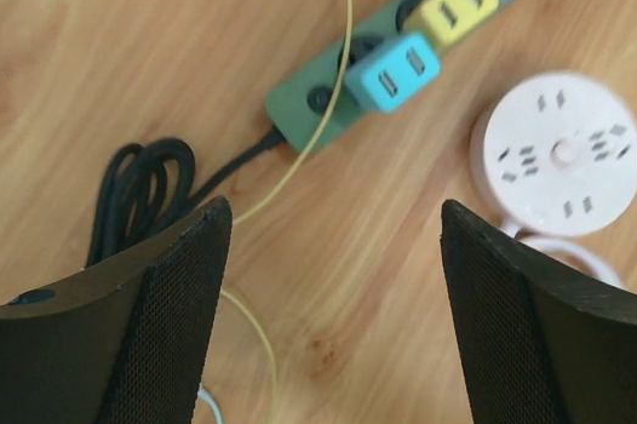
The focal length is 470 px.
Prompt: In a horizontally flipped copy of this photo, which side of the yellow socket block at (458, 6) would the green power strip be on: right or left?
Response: right

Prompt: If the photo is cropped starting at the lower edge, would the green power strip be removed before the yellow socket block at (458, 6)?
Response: yes

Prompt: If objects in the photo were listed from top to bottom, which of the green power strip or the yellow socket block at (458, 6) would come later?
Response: the green power strip

